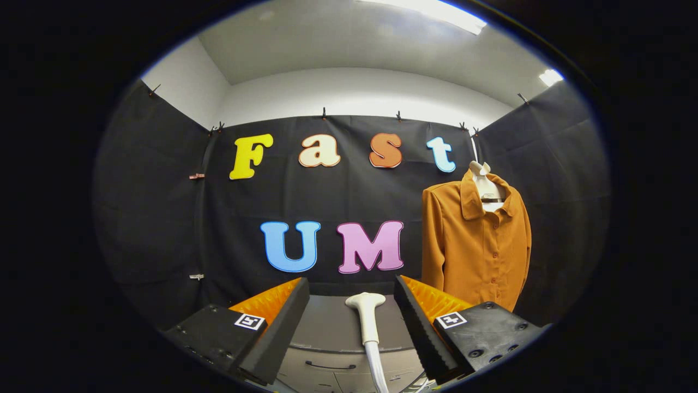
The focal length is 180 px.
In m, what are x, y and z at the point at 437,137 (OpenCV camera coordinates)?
(0.594, -0.532, 1.081)

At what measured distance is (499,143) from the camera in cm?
88.1

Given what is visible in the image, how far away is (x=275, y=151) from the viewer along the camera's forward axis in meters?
0.950

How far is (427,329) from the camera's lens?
64 mm

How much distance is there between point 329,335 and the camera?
1.034ft

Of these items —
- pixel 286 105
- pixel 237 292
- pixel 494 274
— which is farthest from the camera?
pixel 286 105

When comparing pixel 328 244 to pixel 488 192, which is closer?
pixel 488 192

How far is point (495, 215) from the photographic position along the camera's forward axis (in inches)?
15.31

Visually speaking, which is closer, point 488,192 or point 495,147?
point 488,192

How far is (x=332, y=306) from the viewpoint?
47.4cm

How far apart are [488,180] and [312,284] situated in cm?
97.1

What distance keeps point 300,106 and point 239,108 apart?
23.25 inches

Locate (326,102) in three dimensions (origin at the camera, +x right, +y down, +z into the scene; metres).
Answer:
(-0.193, -0.846, 1.105)

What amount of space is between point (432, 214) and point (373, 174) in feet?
1.994

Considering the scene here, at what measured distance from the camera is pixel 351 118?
1.042 metres

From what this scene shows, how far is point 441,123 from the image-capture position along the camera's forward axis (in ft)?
3.737

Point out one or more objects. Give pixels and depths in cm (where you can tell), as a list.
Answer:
- white hanger (485, 188)
- brown-orange shirt (474, 240): 39.6 cm
- white garment steamer (366, 316): 34.3 cm
- black cloth wall (164, 219)

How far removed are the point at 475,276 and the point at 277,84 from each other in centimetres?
193.0
